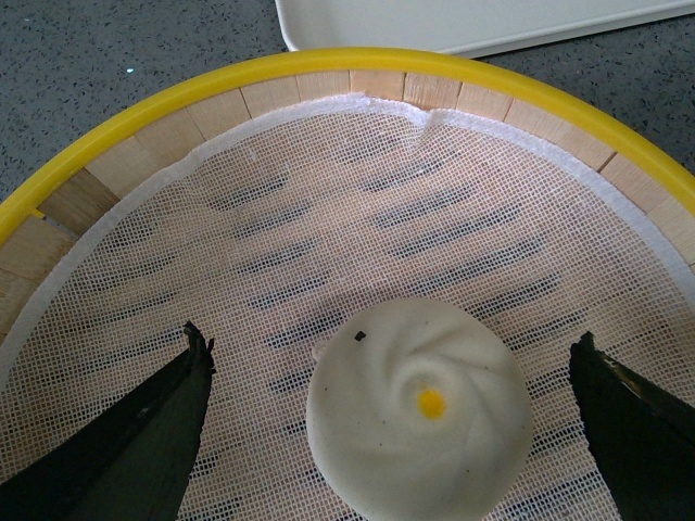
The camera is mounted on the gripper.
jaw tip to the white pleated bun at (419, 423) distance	1.8 cm
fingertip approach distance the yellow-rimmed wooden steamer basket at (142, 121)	4.9 cm
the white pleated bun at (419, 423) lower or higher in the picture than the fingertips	Lower
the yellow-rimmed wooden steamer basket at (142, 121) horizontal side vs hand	Left
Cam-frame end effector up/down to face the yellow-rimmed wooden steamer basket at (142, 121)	Up
